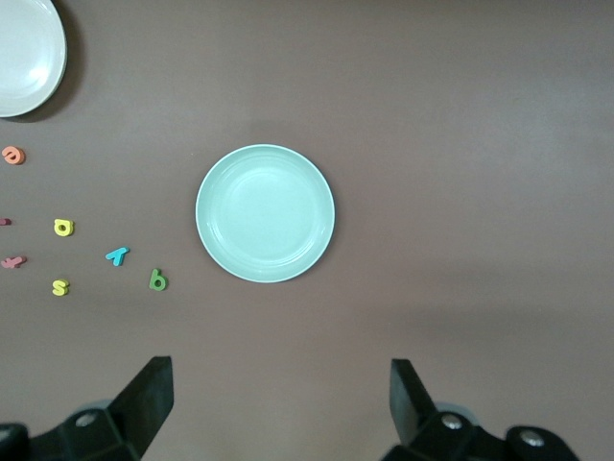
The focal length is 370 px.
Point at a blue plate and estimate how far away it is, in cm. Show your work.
Location: (265, 206)
Opposite edges: (196, 213), (334, 213)
Apparent span = 334 - 196 = 138 px
Physical span ≈ 19.8 cm
Distance from the camera = focal length × physical span / apparent span = 370 × 19.8 / 138 = 53.1 cm
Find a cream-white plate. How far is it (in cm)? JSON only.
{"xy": [33, 38], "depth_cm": 52.3}
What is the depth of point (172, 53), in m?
0.524
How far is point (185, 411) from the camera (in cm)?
60.9
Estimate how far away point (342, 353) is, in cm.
58.4
